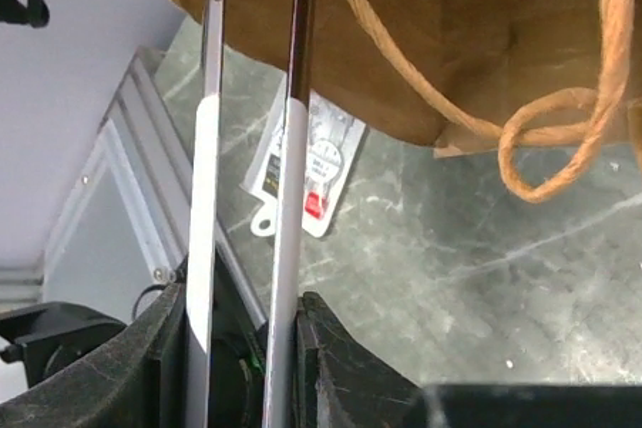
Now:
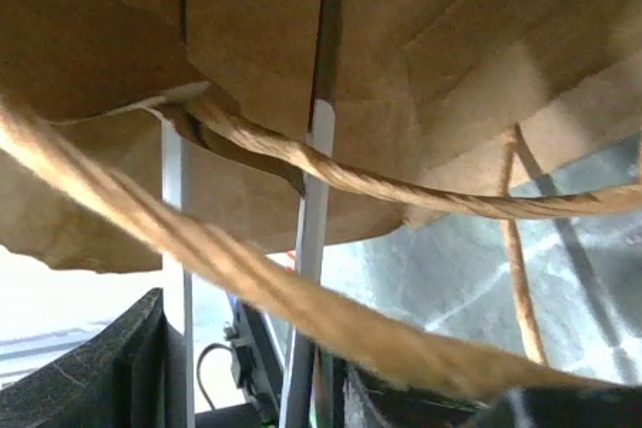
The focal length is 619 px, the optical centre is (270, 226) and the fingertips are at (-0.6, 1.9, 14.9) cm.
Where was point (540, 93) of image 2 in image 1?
out of view
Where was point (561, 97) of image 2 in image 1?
out of view
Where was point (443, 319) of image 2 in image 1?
[534, 246]
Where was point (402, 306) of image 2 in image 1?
[476, 239]
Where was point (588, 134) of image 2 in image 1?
out of view
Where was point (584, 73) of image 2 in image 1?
out of view
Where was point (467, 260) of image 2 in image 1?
[576, 200]
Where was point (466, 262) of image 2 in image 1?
[574, 201]
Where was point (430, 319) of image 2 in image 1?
[515, 247]
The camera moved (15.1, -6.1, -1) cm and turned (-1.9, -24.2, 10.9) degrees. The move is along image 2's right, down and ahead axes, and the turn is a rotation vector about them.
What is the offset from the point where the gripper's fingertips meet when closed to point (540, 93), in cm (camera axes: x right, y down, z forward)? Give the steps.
Same point in image 1: out of view, so can't triangulate
Estimated depth ≈ 14.6 cm
Right of the camera = (x − centre x) × depth ÷ focal length = (540 − 270) × 14.6 ÷ 619 = 6.4 cm
Down from the camera = (y − centre y) × depth ÷ focal length = (93 − 226) × 14.6 ÷ 619 = -3.1 cm
From the fingertips = (right, down, depth) − fingertips = (6.4, -3.1, 14.6) − (-0.6, 1.9, 14.9) = (7.0, -5.0, -0.3) cm
Between the fingers? no
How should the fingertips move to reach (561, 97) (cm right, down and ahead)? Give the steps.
Same point in image 1: out of view, so can't triangulate
Estimated depth ≈ 14.1 cm
Right of the camera = (x − centre x) × depth ÷ focal length = (561 − 270) × 14.1 ÷ 619 = 6.6 cm
Down from the camera = (y − centre y) × depth ÷ focal length = (97 − 226) × 14.1 ÷ 619 = -2.9 cm
From the fingertips = (right, down, depth) − fingertips = (6.6, -2.9, 14.1) − (-0.6, 1.9, 14.9) = (7.2, -4.8, -0.8) cm
Between the fingers? no
